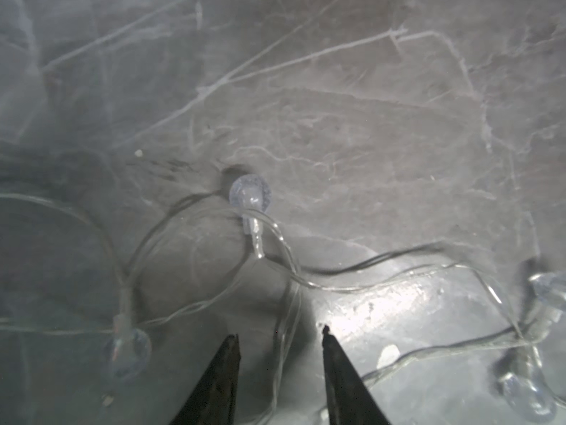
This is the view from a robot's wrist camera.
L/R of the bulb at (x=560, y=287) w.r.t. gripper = right
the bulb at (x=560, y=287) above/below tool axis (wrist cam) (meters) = 0.004 up
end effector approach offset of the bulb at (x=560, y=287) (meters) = 0.027
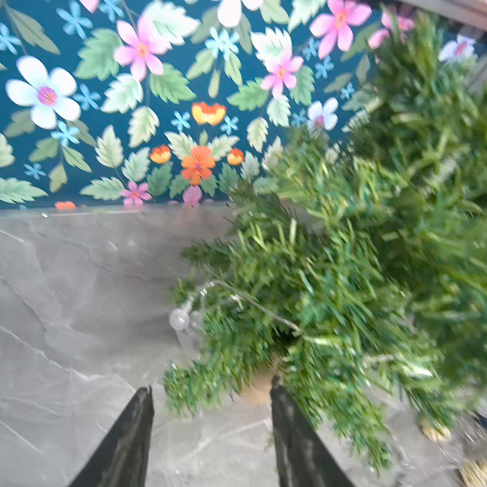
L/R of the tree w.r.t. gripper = right
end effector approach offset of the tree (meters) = 0.077
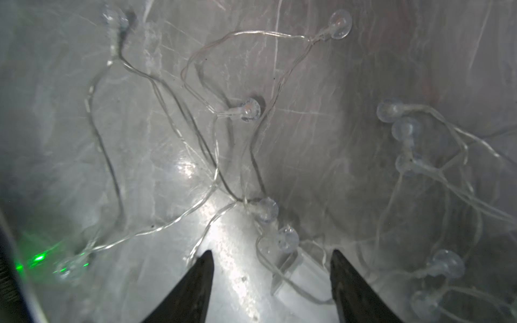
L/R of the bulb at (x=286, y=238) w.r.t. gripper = right
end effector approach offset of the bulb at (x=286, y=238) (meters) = 0.035
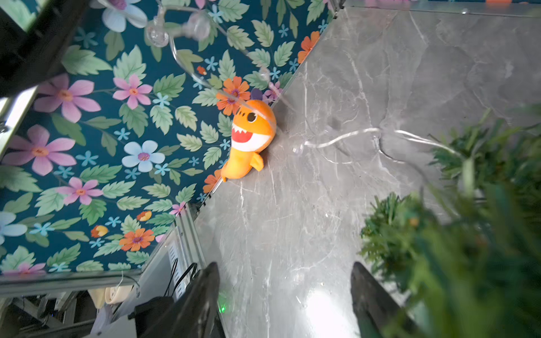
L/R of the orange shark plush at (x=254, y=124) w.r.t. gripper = left
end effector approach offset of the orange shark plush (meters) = 0.344
